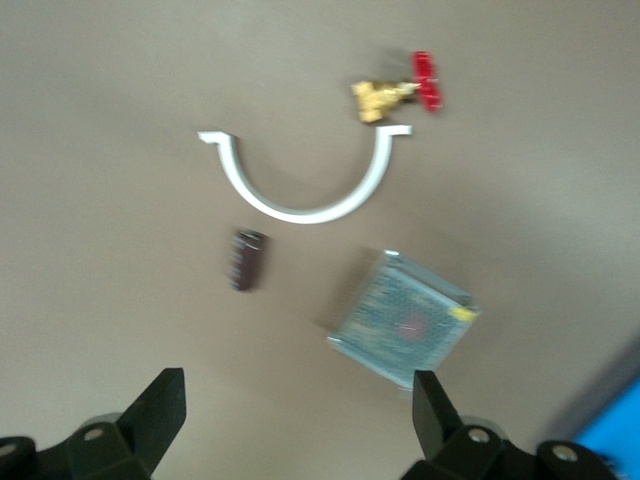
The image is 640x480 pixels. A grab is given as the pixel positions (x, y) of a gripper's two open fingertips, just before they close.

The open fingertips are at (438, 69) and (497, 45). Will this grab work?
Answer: No

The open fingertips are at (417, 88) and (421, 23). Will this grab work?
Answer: No

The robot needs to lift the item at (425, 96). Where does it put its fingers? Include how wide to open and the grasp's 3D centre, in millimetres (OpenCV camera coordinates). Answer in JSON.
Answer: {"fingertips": [[401, 89], [440, 76]], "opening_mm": 36, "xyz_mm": [89, -147, 352]}

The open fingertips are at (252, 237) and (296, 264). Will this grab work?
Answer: No

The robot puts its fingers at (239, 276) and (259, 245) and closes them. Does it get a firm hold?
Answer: No

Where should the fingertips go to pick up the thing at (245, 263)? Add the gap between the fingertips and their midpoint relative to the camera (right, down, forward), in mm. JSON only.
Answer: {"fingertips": [[230, 257], [269, 265]], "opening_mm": 45, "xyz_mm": [-81, 19, 429]}

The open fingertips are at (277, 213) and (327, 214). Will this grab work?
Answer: No

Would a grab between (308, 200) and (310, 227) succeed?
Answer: Yes

